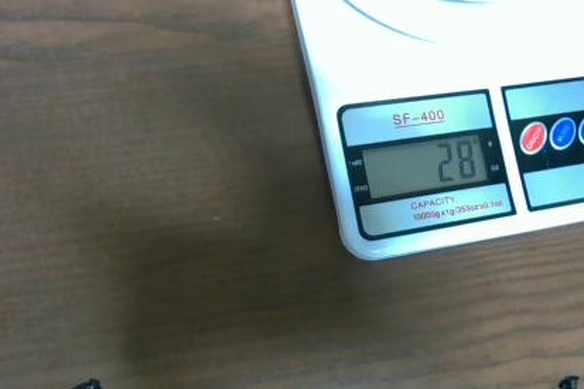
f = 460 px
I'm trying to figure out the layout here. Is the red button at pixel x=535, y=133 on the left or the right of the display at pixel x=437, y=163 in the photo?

Right.

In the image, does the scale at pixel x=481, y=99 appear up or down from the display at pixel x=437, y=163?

Up.

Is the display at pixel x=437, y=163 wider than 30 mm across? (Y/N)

N.

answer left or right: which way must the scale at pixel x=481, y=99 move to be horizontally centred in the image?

Left.

